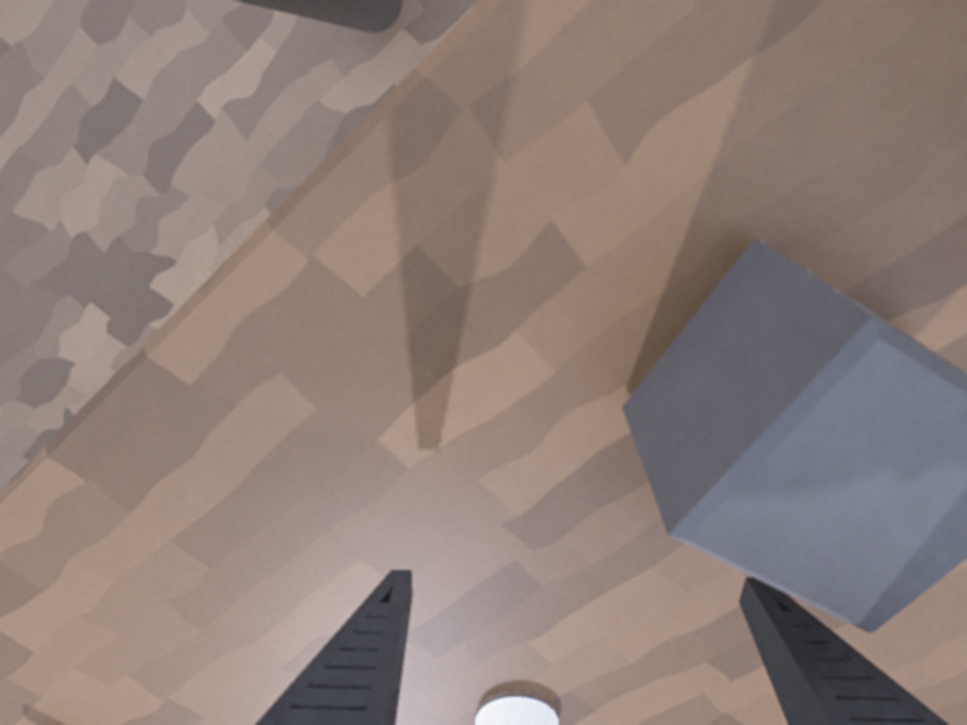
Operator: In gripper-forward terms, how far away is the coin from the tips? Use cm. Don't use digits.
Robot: One centimetre
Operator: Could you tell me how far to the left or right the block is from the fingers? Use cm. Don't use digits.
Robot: Right two centimetres
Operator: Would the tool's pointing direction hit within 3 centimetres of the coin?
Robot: No
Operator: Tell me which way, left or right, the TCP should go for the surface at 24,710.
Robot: Left
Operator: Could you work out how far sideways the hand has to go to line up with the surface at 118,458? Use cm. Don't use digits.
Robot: Left nine centimetres
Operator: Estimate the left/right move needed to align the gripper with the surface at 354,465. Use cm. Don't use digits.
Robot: Left four centimetres
